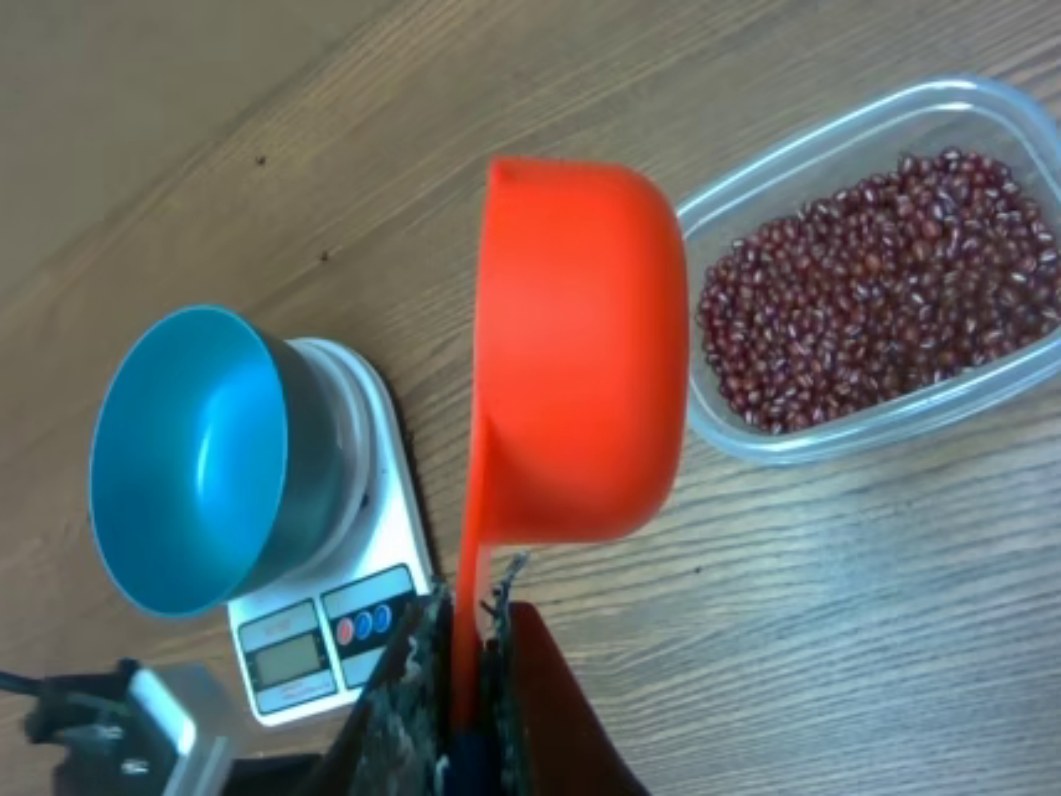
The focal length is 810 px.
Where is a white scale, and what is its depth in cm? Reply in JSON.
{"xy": [316, 621], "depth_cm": 46.8}
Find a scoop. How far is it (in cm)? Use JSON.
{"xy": [581, 321], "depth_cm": 9.2}
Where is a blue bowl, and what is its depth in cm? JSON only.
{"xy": [216, 464], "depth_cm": 50.7}
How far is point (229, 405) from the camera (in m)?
0.506
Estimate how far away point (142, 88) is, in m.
0.579
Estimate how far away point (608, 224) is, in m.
0.097
